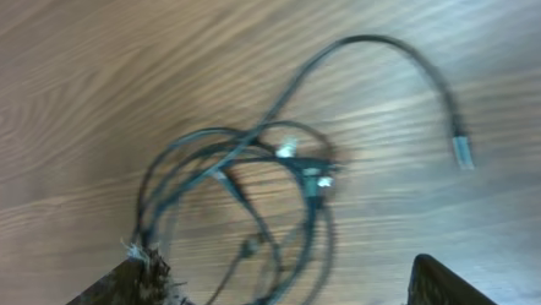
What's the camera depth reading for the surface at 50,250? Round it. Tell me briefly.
55 centimetres or so.
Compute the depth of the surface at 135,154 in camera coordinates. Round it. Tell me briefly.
Estimated at 44 centimetres.
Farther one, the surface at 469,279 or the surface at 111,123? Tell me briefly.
The surface at 111,123, I'd say.
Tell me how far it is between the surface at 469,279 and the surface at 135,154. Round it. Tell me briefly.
Close to 34 centimetres.
